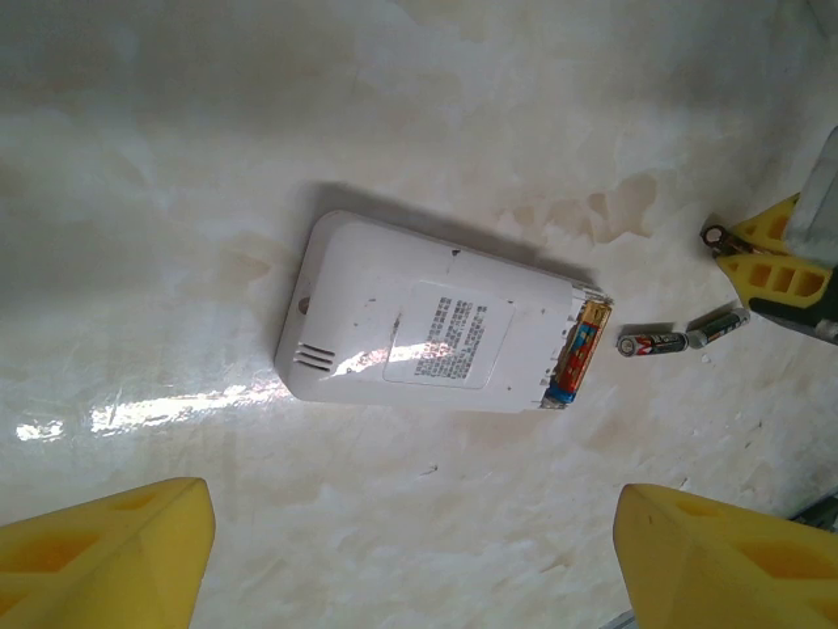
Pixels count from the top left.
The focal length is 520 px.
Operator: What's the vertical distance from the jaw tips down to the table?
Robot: 7.3 cm
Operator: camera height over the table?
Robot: 13.5 cm
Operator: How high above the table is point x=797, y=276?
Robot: 4.4 cm
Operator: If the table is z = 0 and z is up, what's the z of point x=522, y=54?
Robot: 0.0 cm
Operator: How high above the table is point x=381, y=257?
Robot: 1.7 cm
